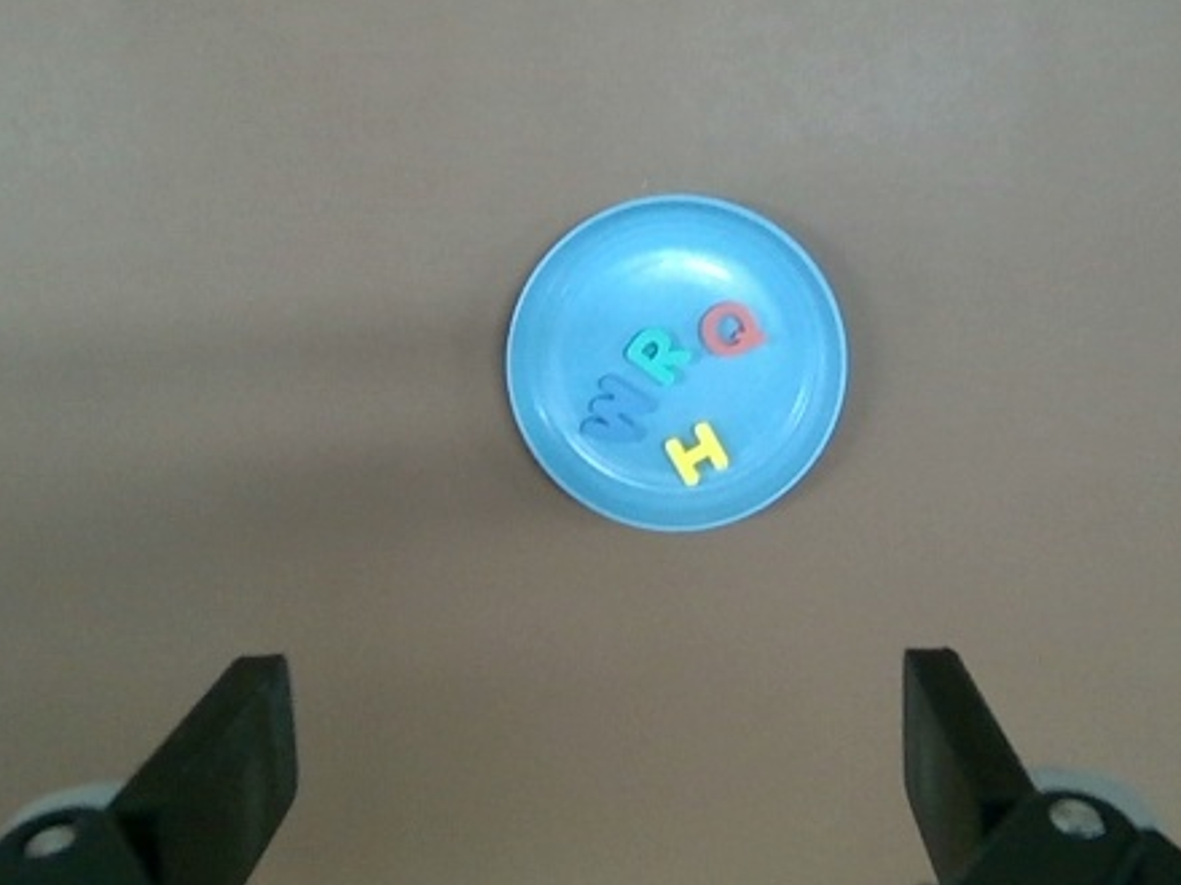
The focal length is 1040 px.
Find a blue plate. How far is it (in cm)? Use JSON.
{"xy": [677, 344], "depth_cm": 62.2}
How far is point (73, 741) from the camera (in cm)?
66.1
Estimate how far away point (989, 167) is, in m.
0.61
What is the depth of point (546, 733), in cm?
65.5
